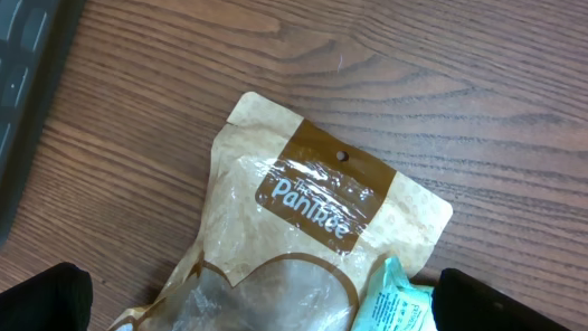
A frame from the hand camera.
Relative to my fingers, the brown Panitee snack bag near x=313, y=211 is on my right.
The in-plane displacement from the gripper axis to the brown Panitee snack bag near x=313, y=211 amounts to 1.4 inches right and 2.3 inches down.
